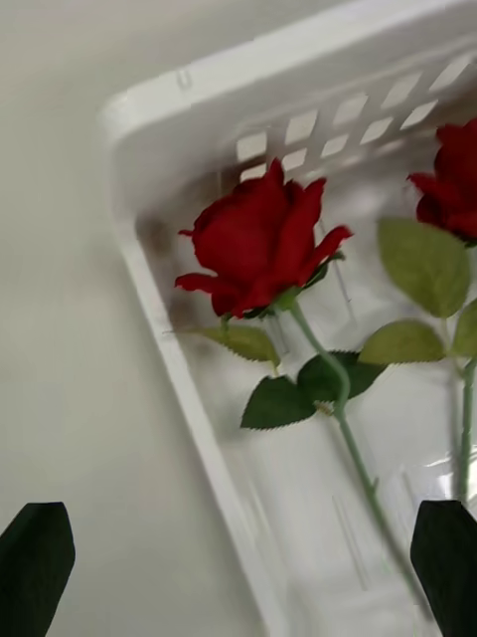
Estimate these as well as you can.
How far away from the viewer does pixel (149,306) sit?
22.6 cm.
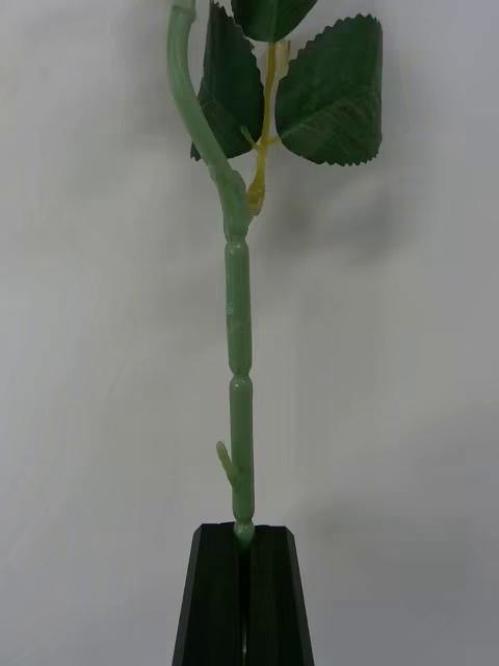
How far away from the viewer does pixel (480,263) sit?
15.2 cm.
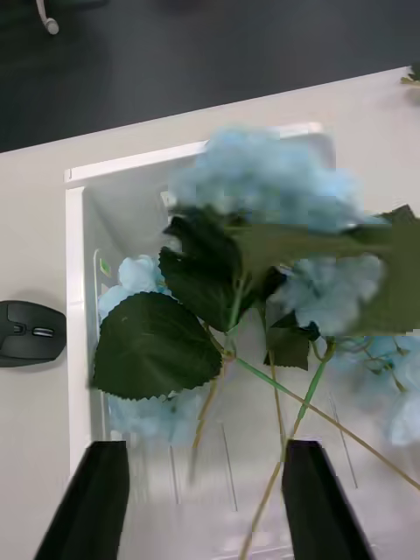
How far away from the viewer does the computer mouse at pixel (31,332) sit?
35.8 cm.
